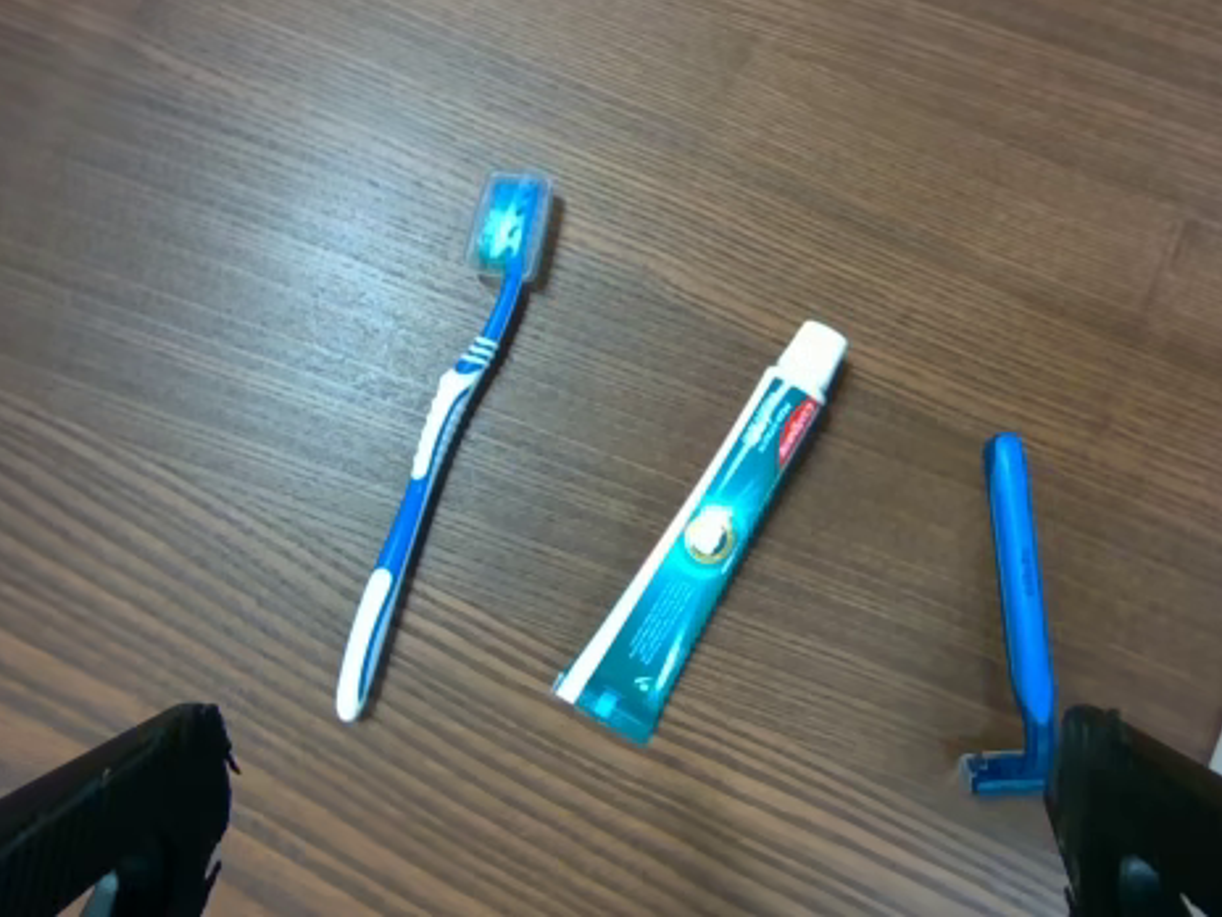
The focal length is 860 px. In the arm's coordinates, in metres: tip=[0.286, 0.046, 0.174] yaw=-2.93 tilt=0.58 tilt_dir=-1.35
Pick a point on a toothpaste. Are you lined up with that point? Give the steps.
Toothpaste: pixel (617, 681)
Spot straight below the gripper: (641, 623)
Offset right in the image ≈ -0.007 m
Offset up in the image ≈ -0.019 m
Image right, in the arm's axes = (cos(yaw), sin(yaw)) = (cos(-2.93), sin(-2.93)) = (-0.978, -0.210)
Image up, in the arm's axes = (-sin(yaw), cos(yaw)) = (0.210, -0.978)
Move = offset right × image right + offset up × image up = -0.007 × (-0.978, -0.210) + (-0.019) × (0.210, -0.978) = (0.003, 0.020) m
New position = tip + move = (0.286, 0.046) + (0.003, 0.020) = (0.289, 0.066) m
Distance to move = √(0.003² + 0.020²) = 0.02022 m
Lined up (within 0.02 m)? 0.02022 ≥ 0.02, so no
